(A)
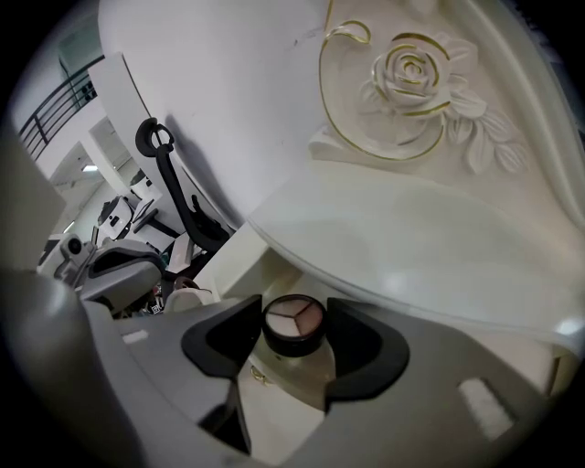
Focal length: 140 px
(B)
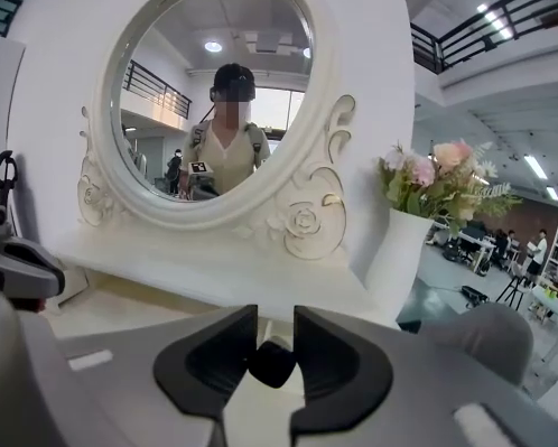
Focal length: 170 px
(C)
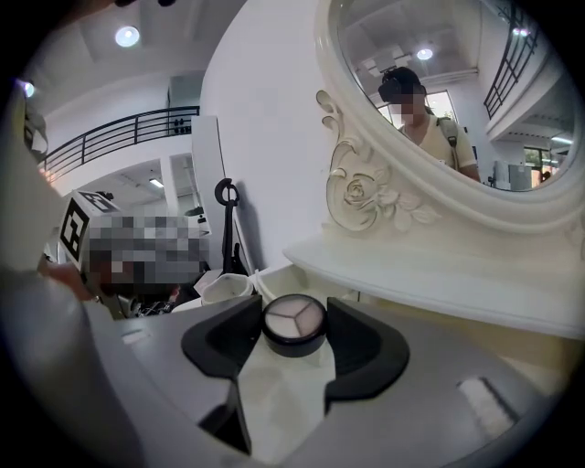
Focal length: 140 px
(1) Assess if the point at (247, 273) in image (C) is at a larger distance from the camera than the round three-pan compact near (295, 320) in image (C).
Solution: yes
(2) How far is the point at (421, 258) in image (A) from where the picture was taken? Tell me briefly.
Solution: Estimated at 0.070 meters.
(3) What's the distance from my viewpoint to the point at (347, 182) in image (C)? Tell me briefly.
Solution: Around 0.257 meters.
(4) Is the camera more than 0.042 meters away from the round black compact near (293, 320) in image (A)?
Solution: yes
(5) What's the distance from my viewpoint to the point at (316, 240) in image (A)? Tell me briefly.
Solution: Roughly 0.100 meters.
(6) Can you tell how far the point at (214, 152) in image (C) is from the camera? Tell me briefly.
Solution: Roughly 1.097 meters from the viewpoint.
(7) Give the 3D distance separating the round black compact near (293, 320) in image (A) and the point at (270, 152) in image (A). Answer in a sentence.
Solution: It comes to 0.291 meters.
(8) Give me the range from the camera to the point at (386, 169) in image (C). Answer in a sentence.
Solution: I'd estimate 0.193 meters.
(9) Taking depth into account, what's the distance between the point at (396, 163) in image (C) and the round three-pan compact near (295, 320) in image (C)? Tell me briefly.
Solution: Roughly 0.241 meters in a straight line.
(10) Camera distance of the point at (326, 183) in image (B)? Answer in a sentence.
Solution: It's about 0.287 meters away.
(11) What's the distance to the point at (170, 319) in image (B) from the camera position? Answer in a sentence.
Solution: The point at (170, 319) in image (B) sits about 0.253 meters away.
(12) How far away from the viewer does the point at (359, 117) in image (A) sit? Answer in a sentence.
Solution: Its depth is about 0.104 meters.
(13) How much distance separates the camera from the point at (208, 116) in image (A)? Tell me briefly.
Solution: About 0.270 meters.
